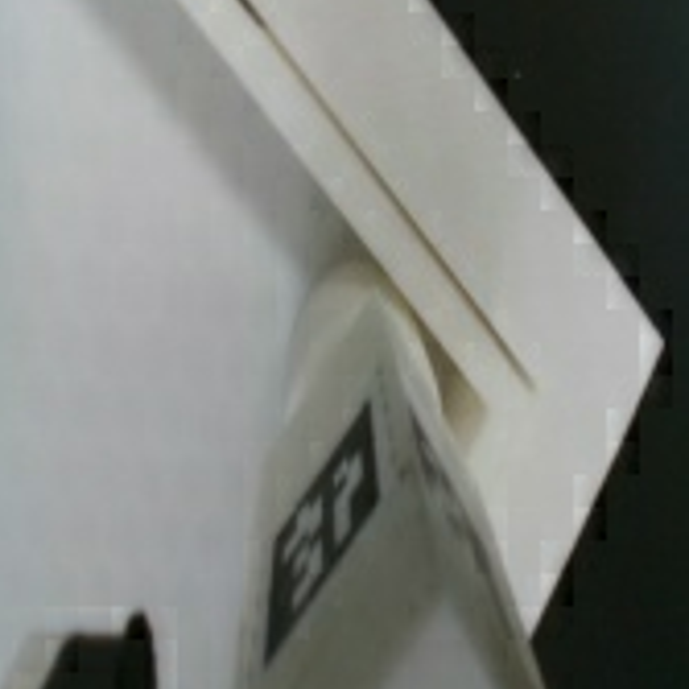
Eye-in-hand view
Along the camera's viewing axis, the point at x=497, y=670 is 64 mm out.
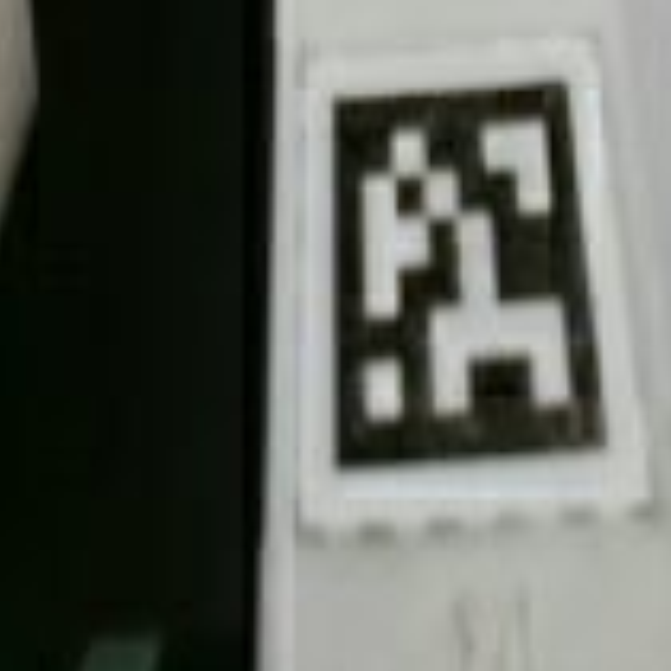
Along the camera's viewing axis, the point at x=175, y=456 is 152 mm out.
